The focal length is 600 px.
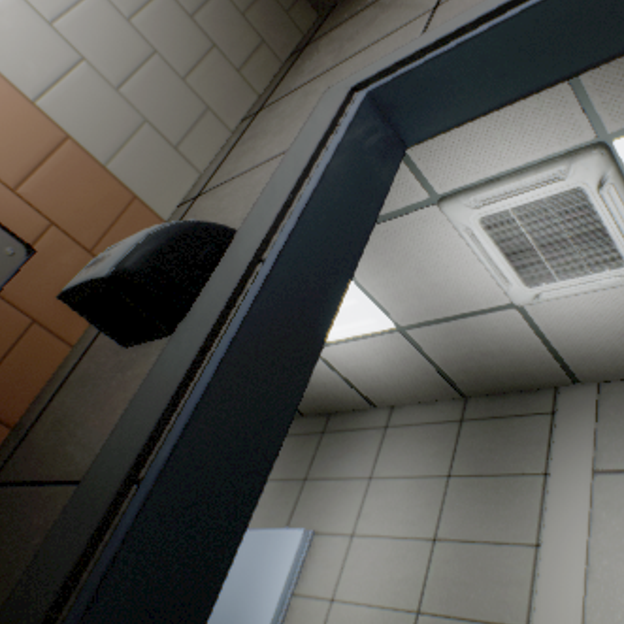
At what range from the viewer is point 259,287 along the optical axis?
4.01ft

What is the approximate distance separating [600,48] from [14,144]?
1548mm

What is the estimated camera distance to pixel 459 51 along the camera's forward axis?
4.58 feet

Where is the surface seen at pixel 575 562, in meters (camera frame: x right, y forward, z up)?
(1.62, 3.61, -1.52)

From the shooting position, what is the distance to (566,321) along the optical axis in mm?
3847

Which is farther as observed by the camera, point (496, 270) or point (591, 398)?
point (591, 398)

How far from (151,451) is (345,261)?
598mm

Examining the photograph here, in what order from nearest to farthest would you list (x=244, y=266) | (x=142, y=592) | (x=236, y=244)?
(x=142, y=592), (x=244, y=266), (x=236, y=244)

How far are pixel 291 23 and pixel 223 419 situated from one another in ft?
7.01

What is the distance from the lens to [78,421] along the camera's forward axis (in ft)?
4.54

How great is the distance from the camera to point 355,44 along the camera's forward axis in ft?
6.55

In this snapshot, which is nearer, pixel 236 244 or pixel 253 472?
pixel 253 472

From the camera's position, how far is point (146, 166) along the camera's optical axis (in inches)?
79.6

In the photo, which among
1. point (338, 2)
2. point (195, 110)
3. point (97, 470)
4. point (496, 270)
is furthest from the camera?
point (496, 270)

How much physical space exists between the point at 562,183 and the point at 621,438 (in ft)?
6.41

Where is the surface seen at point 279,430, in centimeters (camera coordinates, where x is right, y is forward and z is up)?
(-5, 119, -22)

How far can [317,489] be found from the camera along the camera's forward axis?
565cm

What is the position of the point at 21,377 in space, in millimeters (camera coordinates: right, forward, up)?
(-726, 1673, -159)

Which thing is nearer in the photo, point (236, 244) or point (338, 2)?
point (236, 244)

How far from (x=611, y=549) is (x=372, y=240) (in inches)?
94.1

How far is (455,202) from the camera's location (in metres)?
3.34

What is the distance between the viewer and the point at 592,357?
4.04 m

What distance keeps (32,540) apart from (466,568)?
3612 millimetres
